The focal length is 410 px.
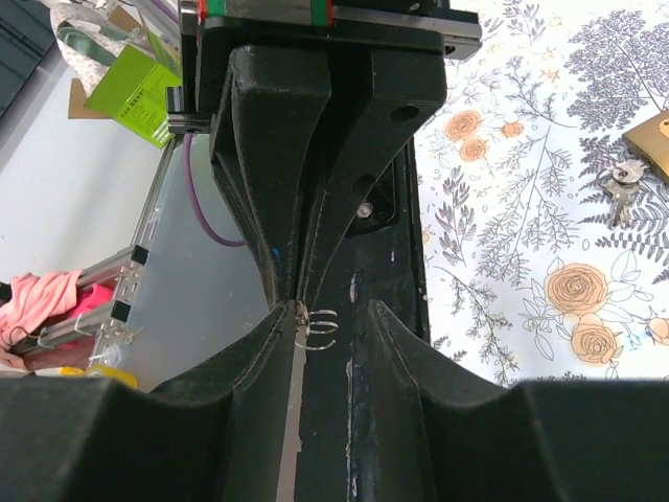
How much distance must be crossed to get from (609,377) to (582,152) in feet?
0.61

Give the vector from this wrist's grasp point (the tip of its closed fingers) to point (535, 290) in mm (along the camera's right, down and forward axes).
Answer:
(154, 7, 161)

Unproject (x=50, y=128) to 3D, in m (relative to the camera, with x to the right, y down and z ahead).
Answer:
(-1.464, -0.656, 2.092)

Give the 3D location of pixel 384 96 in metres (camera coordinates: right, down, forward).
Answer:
(0.012, -0.038, 0.099)

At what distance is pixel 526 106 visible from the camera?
0.40 metres

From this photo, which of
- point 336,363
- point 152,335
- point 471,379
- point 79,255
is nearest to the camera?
point 471,379

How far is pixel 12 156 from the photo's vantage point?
194.4 cm

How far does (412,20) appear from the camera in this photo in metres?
0.11

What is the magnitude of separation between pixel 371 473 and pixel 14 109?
8.162ft

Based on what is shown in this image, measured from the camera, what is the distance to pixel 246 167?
116mm

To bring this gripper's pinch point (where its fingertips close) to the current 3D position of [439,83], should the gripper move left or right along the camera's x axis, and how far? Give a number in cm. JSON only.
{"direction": "right", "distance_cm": 2.8}

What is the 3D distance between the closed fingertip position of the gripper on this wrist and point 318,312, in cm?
26.1

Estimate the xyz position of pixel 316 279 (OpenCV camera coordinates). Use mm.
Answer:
(-7, 9, 161)

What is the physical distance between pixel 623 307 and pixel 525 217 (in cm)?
10.3

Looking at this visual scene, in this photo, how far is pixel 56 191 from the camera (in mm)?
2036

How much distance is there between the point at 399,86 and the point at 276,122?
0.103 ft

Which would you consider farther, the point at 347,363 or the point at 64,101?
the point at 64,101

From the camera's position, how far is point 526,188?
0.35 meters

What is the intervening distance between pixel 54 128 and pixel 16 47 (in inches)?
17.52

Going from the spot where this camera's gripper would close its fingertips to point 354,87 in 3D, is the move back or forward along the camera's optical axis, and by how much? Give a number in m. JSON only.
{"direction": "back", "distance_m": 0.043}

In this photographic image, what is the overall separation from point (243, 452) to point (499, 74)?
472 millimetres

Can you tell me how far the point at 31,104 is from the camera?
2061mm

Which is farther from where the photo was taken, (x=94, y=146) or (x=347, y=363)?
(x=94, y=146)

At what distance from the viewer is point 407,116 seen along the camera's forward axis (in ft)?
0.36

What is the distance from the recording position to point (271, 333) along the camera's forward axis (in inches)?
4.18

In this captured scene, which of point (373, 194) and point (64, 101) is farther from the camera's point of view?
point (64, 101)

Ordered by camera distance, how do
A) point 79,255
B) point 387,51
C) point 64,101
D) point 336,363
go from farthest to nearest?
point 64,101 > point 79,255 > point 336,363 > point 387,51
